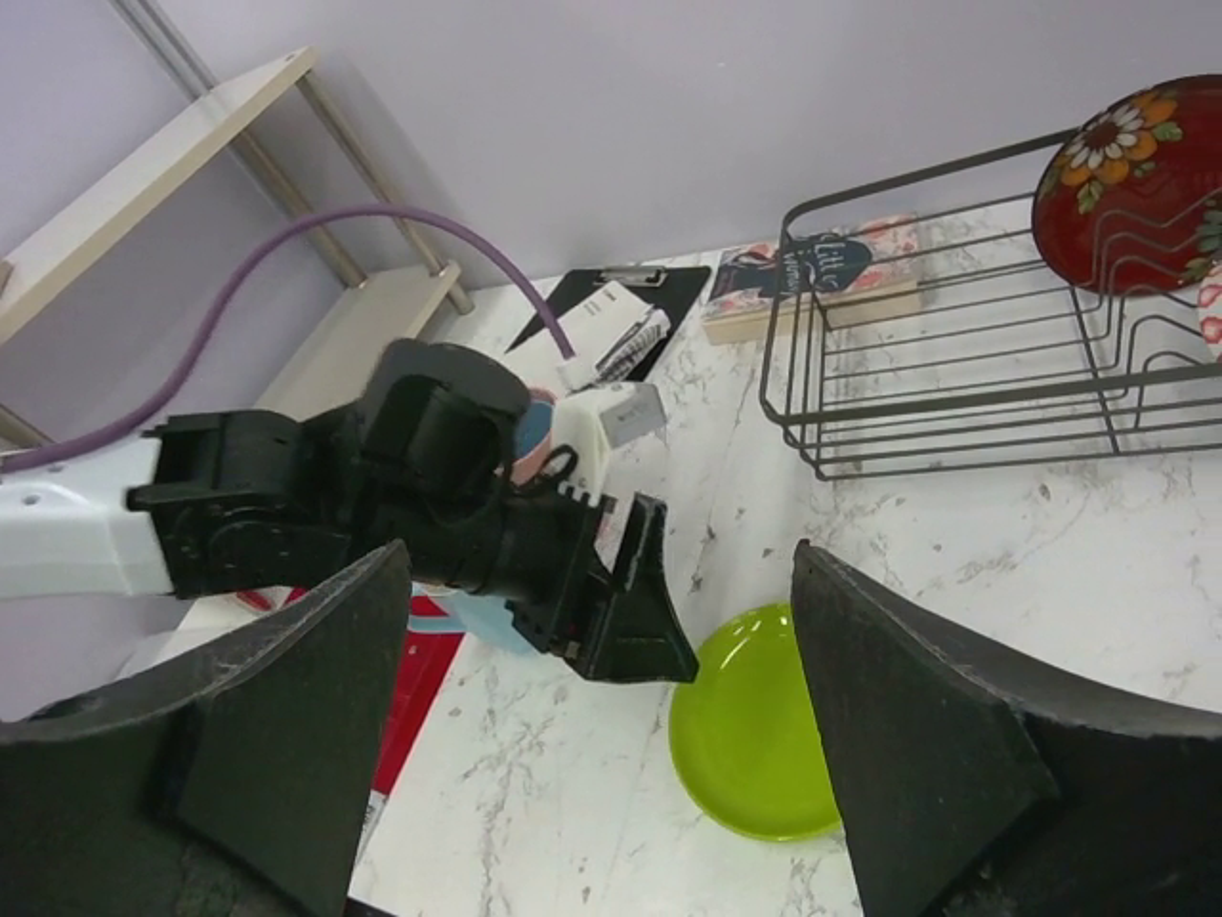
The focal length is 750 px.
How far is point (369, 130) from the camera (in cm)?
87.6
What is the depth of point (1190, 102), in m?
0.481
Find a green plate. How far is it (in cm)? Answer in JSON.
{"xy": [745, 734], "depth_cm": 47.4}
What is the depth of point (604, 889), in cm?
45.4
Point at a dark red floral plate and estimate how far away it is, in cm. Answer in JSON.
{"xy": [1127, 209], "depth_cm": 53.0}
